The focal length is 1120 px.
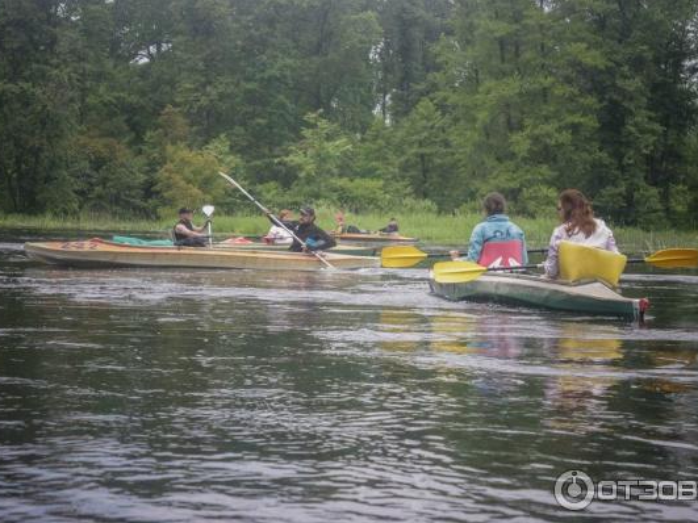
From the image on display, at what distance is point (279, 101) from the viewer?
66153mm

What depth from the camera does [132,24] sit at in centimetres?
6928

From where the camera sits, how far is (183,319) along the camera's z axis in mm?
11769

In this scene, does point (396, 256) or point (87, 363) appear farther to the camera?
point (396, 256)

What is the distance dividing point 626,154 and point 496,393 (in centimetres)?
4436

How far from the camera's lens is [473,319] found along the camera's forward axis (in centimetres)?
1238

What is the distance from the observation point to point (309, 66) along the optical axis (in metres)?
66.6

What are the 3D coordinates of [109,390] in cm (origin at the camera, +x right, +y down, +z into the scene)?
(-151, 82, 708)

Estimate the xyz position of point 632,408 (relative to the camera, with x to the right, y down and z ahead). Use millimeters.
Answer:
(1722, 889, 6770)

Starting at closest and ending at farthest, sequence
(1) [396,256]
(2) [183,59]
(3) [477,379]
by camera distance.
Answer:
(3) [477,379] < (1) [396,256] < (2) [183,59]

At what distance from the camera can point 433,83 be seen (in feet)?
219

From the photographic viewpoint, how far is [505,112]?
169ft

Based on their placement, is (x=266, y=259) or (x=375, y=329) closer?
(x=375, y=329)

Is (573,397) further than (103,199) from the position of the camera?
No

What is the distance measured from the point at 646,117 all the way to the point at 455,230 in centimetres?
1573

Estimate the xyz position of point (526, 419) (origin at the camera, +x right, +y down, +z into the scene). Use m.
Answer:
(1.00, 0.89, 6.30)

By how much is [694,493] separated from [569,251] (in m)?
7.90

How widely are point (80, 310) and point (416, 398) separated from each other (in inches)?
258

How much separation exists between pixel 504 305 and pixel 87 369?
23.9 feet

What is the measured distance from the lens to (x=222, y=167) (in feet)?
189

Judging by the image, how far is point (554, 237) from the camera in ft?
42.1

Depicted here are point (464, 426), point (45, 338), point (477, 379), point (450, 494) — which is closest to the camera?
point (450, 494)

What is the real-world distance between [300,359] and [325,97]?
61216 millimetres
